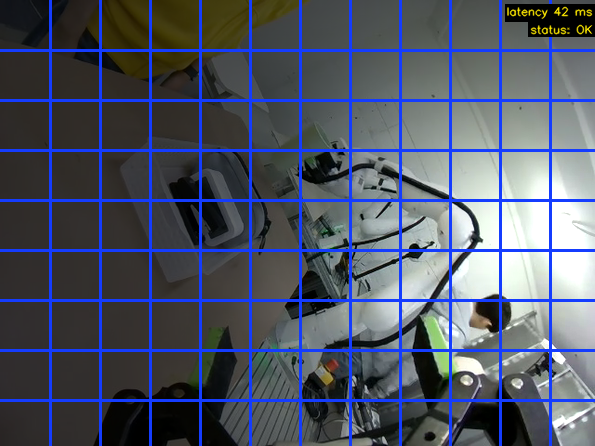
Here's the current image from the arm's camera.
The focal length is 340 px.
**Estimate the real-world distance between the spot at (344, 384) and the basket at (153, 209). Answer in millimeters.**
roughly 1051 mm

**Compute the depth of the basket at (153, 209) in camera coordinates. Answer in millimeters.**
roughly 456 mm

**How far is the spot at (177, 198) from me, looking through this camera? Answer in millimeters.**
roughly 571 mm

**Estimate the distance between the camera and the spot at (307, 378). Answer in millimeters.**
roughly 1080 mm

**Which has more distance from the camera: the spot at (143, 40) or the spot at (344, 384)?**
the spot at (344, 384)

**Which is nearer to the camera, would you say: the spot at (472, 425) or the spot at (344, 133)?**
the spot at (472, 425)

